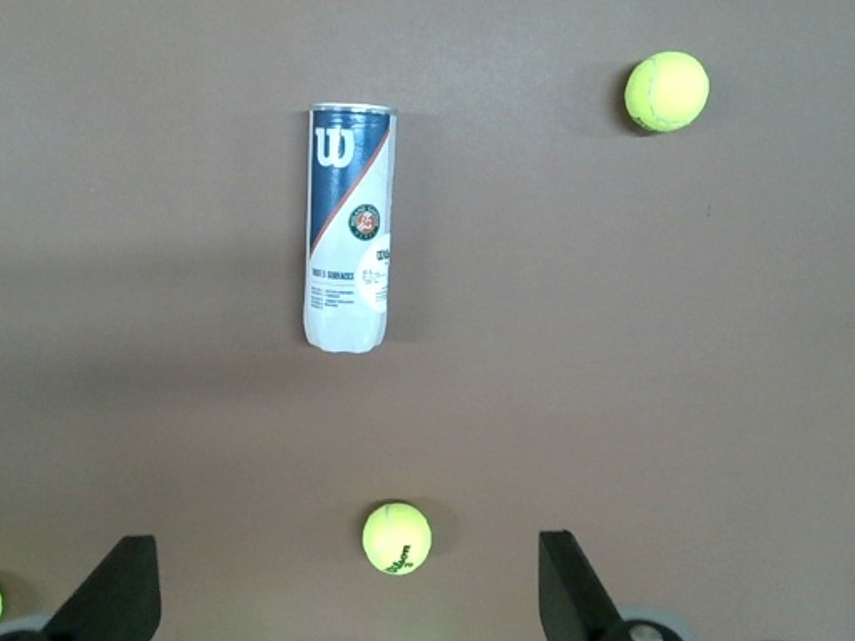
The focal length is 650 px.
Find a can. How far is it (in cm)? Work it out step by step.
Pixel: (352, 136)
Edges: (345, 350), (353, 104)
Size in the image = √((353 − 345)² + (350 − 104)²) = 246 px
Actual size ≈ 20.5 cm
Distance = focal length × actual size ÷ size in the image = 650 × 20.5 ÷ 246 = 54.2 cm
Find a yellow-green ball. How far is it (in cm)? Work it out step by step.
Pixel: (668, 82)
Edges: (626, 92), (708, 92)
Size in the image = 708 − 626 = 82 px
Actual size ≈ 6.5 cm
Distance = focal length × actual size ÷ size in the image = 650 × 6.5 ÷ 82 = 51.5 cm
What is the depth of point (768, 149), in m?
0.602
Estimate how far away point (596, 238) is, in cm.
61.7
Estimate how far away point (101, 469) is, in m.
0.655
